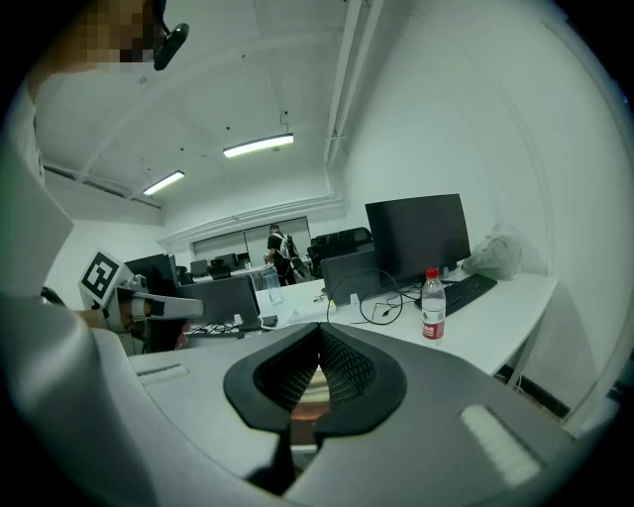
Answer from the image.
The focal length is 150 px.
how about the spot at pixel (357, 254), is it farther than 1 foot from the camera
yes
In this photo, does the spot at pixel (224, 195) lie less than 7 feet from the point the shot was taken from?
no
If you measured from the camera, how much farther would the spot at pixel (335, 164) be than the spot at pixel (265, 144)? Round it. Spell it out.
five feet
